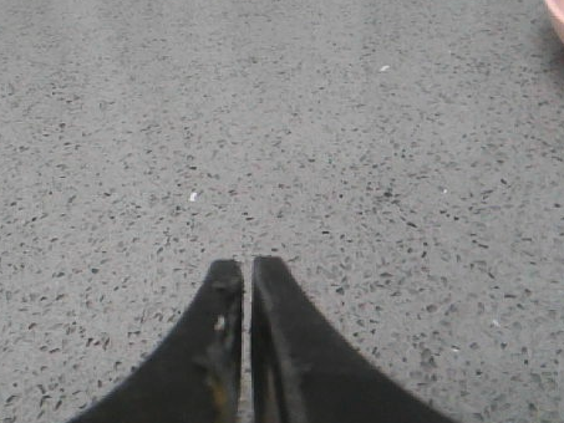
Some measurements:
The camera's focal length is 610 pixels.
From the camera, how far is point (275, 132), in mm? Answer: 257 mm.
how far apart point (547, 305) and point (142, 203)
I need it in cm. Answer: 13.6 cm.
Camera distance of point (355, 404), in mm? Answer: 68 mm.
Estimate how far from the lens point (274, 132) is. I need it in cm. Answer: 25.7 cm.
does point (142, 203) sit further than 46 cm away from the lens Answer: No.
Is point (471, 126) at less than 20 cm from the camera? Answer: No.
